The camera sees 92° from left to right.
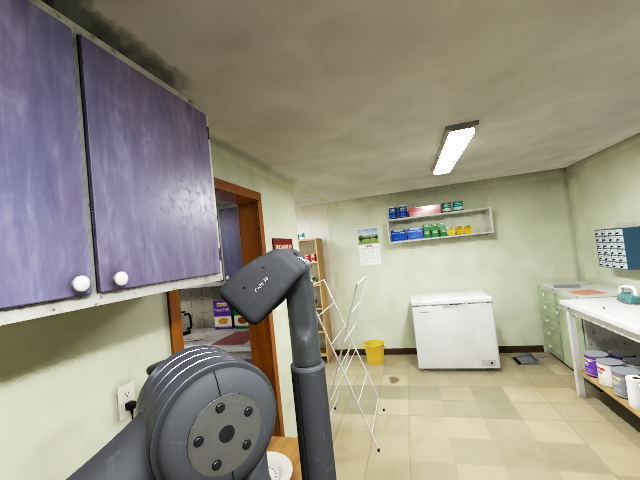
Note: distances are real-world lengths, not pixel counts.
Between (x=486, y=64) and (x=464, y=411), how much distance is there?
9.182 feet

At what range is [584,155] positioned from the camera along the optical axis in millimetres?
3366

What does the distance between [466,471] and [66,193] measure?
2669 mm

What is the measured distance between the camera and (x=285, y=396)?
242.4cm

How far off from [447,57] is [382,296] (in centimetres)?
362.1

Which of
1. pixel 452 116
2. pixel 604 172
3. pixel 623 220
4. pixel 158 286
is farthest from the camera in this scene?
pixel 604 172

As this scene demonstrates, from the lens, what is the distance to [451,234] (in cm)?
409.0

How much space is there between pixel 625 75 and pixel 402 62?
1270 mm

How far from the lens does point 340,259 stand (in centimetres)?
468.2

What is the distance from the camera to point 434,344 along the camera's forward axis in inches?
146.99

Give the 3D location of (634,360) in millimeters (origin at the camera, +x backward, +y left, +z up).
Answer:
(-2505, -2519, -965)

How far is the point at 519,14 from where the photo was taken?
1.061 meters

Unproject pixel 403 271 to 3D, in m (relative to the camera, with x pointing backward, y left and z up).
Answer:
(-4.441, -1.185, -0.447)

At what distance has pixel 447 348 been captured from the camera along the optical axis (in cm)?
369.5

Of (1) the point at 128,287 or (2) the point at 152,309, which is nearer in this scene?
(1) the point at 128,287

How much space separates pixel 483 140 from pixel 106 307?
2.634 m

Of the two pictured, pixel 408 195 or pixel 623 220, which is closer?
pixel 623 220

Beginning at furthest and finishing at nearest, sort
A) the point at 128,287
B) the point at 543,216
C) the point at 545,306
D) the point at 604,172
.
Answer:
the point at 543,216 → the point at 545,306 → the point at 604,172 → the point at 128,287

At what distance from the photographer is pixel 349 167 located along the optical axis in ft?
9.271

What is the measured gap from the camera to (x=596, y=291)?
3.144 metres

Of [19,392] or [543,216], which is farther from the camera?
[543,216]

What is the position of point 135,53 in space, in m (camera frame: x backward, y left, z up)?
(-1.052, 0.620, 0.627)

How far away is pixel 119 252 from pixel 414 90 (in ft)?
4.670
